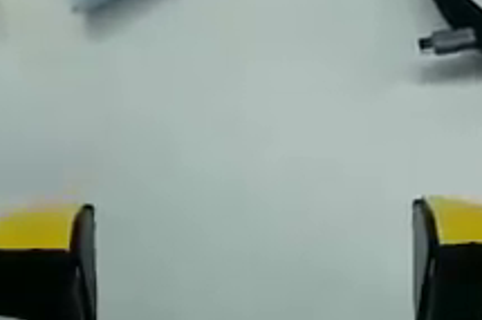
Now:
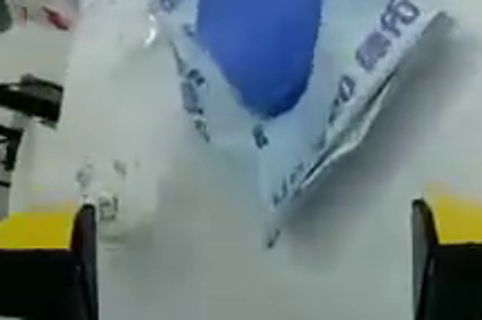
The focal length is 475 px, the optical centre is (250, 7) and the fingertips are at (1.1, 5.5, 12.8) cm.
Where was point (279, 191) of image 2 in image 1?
out of view
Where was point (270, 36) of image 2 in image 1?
out of view
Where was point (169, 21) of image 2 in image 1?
out of view
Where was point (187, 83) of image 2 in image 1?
out of view
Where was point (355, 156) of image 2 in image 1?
out of view
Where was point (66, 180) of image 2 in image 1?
out of view
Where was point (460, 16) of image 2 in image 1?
out of view
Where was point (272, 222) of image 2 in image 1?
[78, 6]
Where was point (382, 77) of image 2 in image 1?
out of view
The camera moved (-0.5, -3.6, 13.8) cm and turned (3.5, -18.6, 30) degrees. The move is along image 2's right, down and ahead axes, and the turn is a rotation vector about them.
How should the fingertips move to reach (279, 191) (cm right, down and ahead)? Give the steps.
Same point in image 1: out of view, so can't triangulate
Depth ≈ 17.5 cm
Right of the camera ≈ 1.1 cm
Down from the camera ≈ 7.2 cm
Offset = (right, down, depth) − fingertips = (1.1, 7.2, 17.5) − (1.1, 5.5, 12.8) = (0.0, 1.7, 4.7) cm
Between the fingers? no
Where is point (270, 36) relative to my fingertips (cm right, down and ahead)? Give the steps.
Same point in image 1: out of view, so can't triangulate
Depth ≈ 21.7 cm
Right of the camera = (x − centre x) × depth / focal length = (270 − 250) × 21.7 / 475 = 0.9 cm
Down from the camera = (y − centre y) × depth / focal length = (36 − 7) × 21.7 / 475 = 1.3 cm
Offset = (right, down, depth) − fingertips = (0.9, 1.3, 21.7) − (1.1, 5.5, 12.8) = (-0.2, -4.2, 8.9) cm
Between the fingers? no
